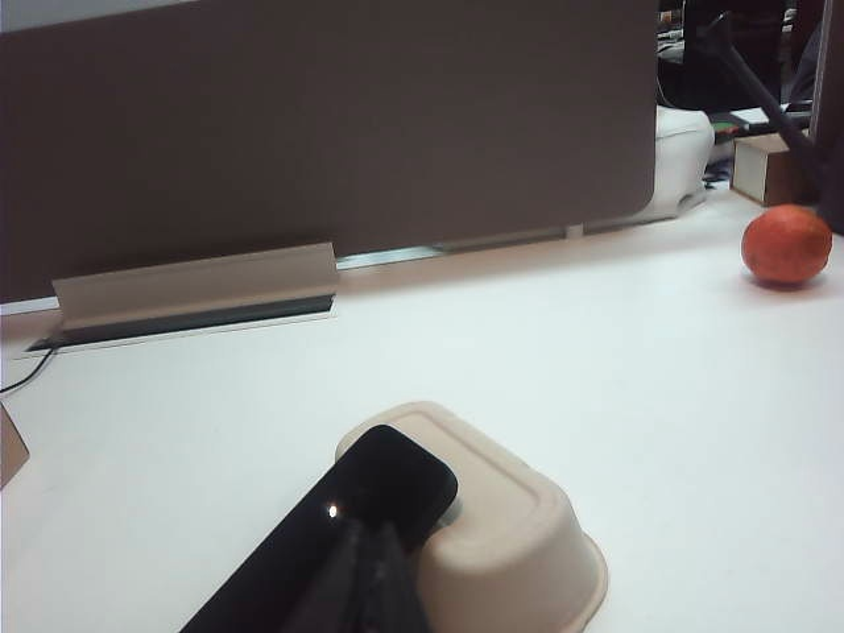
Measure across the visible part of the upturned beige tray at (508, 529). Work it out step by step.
Actual size ~ 8.4 cm
Edges: (421, 556), (553, 481)
Size in the image = sqrt((553 - 421)**2 + (556 - 481)**2) = 152 px
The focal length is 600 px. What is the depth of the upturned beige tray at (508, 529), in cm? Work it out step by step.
Depth = focal length * actual size / size in the image = 600 * 8.4 / 152 = 33.2 cm
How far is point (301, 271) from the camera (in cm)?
79.1
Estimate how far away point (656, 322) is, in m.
0.591
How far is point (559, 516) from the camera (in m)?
0.313
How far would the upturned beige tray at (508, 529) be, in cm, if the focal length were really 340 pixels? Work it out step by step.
Depth = focal length * actual size / size in the image = 340 * 8.4 / 152 = 18.8 cm
